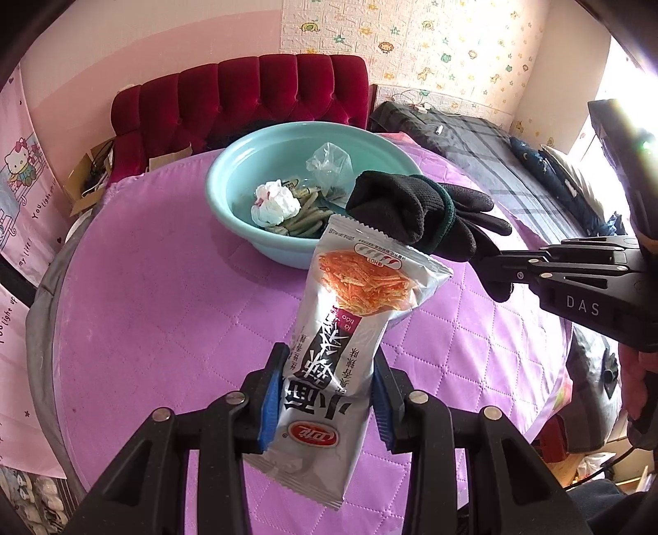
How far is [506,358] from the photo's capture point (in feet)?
0.847

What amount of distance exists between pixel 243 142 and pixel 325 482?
383 millimetres

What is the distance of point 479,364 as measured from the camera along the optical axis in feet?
0.839

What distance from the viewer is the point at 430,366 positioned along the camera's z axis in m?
0.256

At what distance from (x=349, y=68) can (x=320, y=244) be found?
4.194 ft

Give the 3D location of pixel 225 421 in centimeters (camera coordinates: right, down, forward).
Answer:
(-2.9, 4.0, 6.3)

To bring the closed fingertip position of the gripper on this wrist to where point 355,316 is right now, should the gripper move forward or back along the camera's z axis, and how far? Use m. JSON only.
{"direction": "back", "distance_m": 0.022}

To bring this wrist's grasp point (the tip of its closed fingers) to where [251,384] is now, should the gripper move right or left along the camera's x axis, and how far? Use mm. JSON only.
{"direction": "left", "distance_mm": 26}

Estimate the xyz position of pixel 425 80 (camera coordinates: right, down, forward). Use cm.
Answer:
(63.6, -129.0, 110.9)

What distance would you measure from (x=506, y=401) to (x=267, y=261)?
35.6 centimetres

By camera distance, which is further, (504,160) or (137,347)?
(504,160)

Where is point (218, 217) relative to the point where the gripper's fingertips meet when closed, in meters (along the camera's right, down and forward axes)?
(-0.102, -0.099, 0.092)

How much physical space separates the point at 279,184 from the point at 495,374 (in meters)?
0.358

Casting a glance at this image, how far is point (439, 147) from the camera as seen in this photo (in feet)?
3.143

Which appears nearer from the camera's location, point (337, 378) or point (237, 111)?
point (337, 378)

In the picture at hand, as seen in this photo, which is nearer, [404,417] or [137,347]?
[404,417]

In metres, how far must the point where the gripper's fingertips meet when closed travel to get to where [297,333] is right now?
0.030

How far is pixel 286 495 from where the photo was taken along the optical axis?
0.179m

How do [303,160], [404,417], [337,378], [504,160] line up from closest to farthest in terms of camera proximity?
[404,417]
[337,378]
[303,160]
[504,160]

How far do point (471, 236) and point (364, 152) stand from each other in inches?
10.61

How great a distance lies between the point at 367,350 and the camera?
10.1cm

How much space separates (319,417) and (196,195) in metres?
0.404

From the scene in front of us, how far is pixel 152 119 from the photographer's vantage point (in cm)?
73.5

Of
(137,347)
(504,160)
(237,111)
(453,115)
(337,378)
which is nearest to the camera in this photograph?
(337,378)

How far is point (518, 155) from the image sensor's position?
1.145m

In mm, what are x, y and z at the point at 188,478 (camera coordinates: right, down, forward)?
(-133, 190, 168)

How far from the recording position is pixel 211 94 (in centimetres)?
78.0
